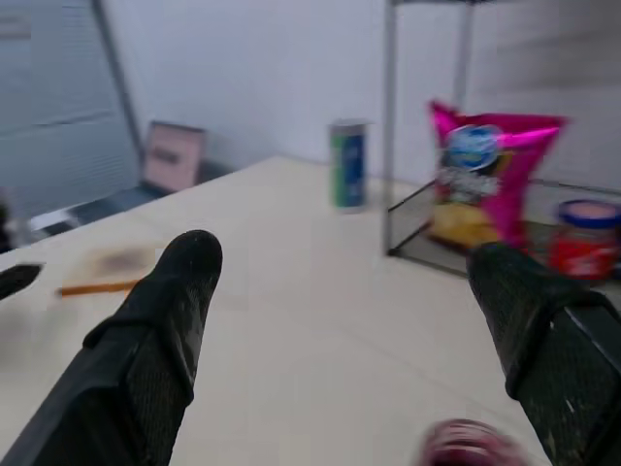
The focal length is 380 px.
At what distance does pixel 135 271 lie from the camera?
0.523 metres

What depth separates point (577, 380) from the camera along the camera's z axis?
0.204 ft

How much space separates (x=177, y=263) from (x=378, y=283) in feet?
1.266

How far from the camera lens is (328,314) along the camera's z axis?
1.345ft

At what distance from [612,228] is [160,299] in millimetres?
467

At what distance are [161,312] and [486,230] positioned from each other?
0.438m

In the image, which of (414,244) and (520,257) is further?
(414,244)

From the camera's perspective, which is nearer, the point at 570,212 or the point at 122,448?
the point at 122,448

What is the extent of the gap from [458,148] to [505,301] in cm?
37.7

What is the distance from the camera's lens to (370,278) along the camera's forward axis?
46.2 cm

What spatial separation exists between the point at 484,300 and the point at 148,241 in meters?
0.587

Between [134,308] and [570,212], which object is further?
[570,212]

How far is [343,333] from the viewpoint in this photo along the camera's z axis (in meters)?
0.382

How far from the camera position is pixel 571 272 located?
414 mm

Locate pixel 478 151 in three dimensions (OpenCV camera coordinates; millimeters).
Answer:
(186, -86, 408)

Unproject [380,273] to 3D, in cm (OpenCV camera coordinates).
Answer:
(9.2, 5.1, 46.8)

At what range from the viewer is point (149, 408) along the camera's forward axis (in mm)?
64

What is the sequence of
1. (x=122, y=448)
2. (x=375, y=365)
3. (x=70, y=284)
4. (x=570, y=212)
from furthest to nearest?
(x=70, y=284)
(x=570, y=212)
(x=375, y=365)
(x=122, y=448)

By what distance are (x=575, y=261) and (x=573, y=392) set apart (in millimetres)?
424

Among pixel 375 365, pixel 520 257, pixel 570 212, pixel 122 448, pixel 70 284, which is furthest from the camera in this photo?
pixel 70 284

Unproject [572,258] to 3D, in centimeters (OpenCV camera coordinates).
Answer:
(28.9, 2.9, 40.9)

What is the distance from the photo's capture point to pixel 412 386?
31.7cm

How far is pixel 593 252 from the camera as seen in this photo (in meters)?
0.398
